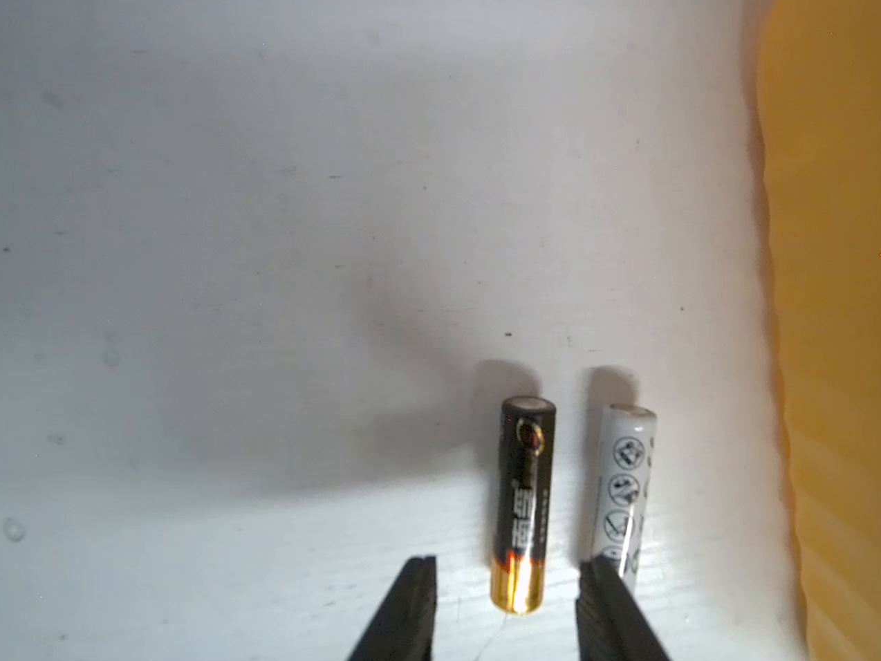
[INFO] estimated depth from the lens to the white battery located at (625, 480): 5 in
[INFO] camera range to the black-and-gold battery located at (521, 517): 5 in
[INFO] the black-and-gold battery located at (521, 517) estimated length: 2 in
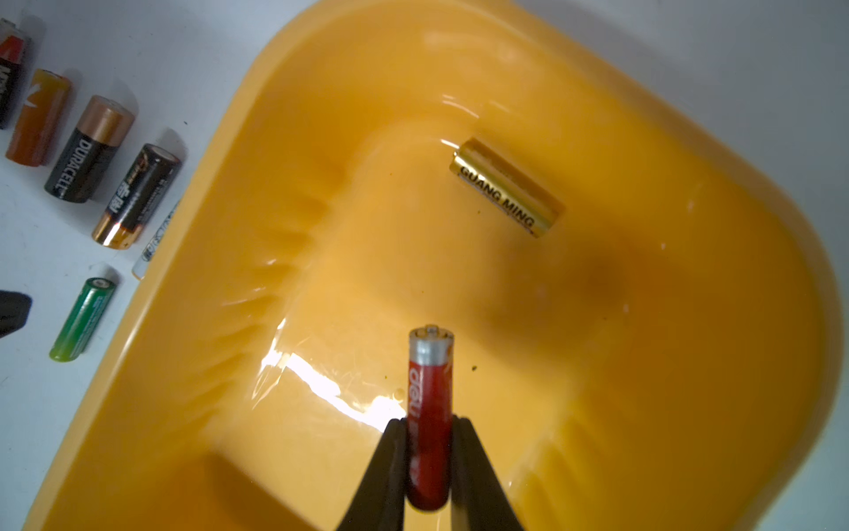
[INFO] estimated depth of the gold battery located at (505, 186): 5 in
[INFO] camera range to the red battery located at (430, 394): 3 in
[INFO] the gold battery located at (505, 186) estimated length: 2 in
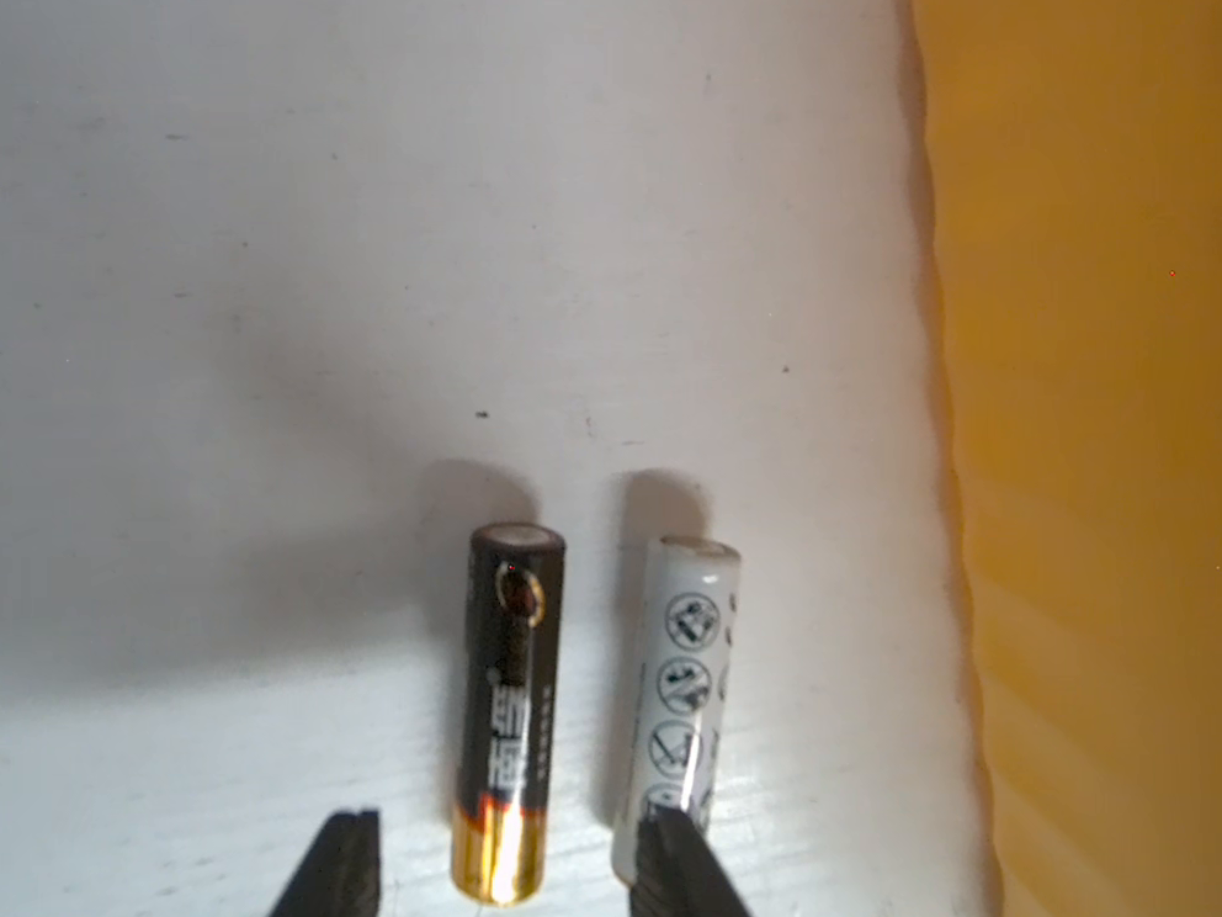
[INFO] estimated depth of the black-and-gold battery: 5 in
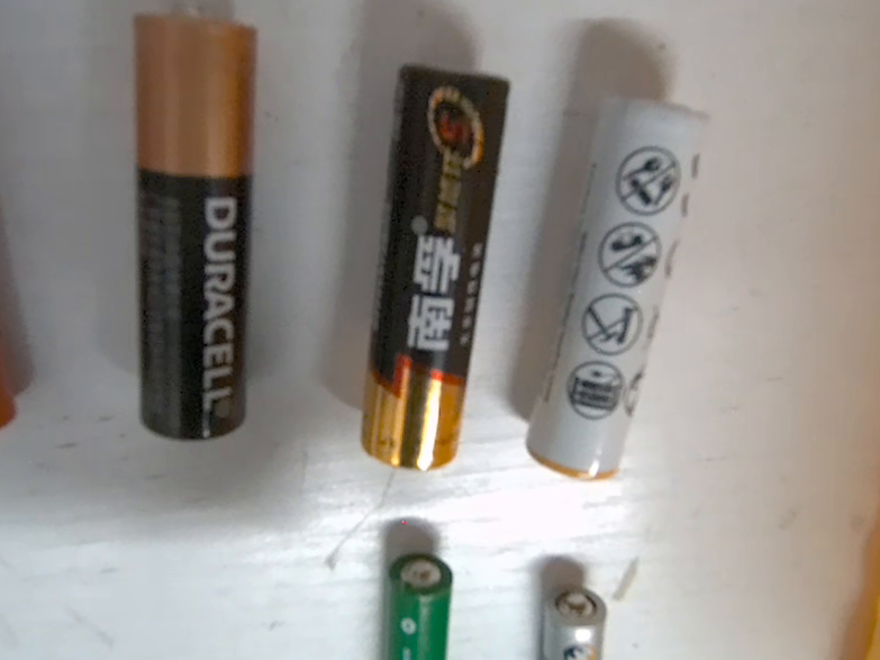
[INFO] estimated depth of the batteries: 3 in
